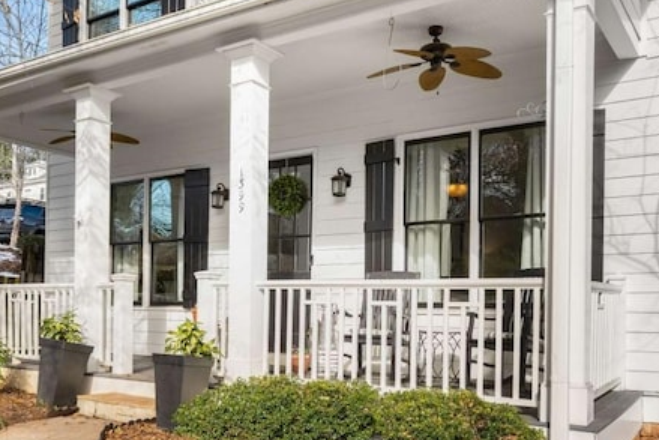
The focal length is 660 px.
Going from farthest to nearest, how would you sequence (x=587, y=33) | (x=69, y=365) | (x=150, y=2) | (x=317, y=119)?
(x=150, y=2), (x=317, y=119), (x=69, y=365), (x=587, y=33)

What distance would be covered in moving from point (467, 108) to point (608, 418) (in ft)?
10.3

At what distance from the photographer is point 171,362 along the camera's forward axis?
15.8 ft

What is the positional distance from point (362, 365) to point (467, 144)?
224 centimetres

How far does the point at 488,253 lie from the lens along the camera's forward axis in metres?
5.90

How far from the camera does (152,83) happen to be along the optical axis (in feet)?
20.5

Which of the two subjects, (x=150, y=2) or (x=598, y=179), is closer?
(x=598, y=179)

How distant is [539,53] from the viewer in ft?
18.6

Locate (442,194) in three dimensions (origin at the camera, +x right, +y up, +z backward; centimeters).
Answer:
(106, 24, -623)

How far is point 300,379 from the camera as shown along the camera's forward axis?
4707 millimetres

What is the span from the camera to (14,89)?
651 centimetres

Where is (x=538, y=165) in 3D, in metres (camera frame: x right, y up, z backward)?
(1.79, 0.47, -5.68)

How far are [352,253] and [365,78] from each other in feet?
5.72

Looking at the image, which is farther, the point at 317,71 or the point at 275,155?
the point at 275,155

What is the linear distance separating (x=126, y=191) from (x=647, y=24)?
6.46 meters

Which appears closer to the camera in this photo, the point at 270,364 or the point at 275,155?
the point at 270,364

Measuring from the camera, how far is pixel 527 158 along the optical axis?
5768mm

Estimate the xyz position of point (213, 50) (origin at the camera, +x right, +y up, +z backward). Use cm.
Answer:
(-94, 137, -525)

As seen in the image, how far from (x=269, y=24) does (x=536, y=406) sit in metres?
3.21

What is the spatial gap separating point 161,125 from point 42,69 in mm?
2073

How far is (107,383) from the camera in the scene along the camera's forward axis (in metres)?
5.93

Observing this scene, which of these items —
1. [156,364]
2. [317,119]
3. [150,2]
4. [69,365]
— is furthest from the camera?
[150,2]

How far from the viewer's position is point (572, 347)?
3.64m
